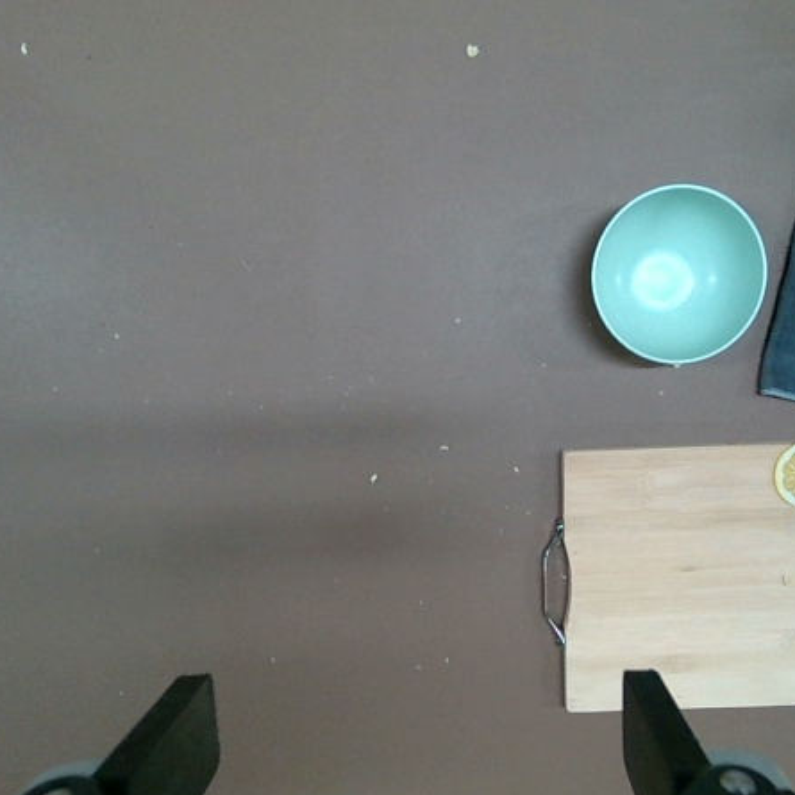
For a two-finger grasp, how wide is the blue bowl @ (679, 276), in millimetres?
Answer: Around 133 millimetres.
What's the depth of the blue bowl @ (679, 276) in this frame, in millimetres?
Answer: Around 558 millimetres.
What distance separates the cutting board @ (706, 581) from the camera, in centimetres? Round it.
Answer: Around 60 centimetres.
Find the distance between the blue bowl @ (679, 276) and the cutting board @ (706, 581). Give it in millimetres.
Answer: Around 261 millimetres.
